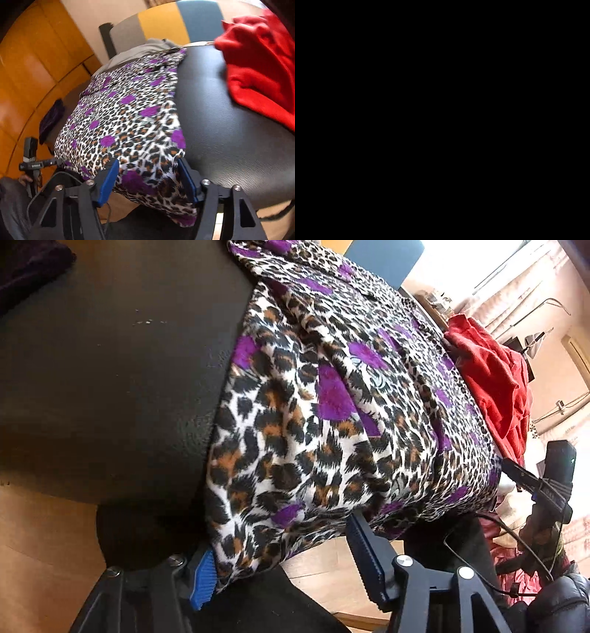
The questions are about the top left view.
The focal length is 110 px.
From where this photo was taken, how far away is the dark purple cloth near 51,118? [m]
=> 0.455 meters
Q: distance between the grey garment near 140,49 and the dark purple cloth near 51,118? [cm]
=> 77.6 centimeters
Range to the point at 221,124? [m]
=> 0.136 meters
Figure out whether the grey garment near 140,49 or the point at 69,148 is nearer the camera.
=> the point at 69,148
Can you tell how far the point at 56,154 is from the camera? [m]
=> 0.283 meters
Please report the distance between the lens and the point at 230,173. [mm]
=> 96 millimeters
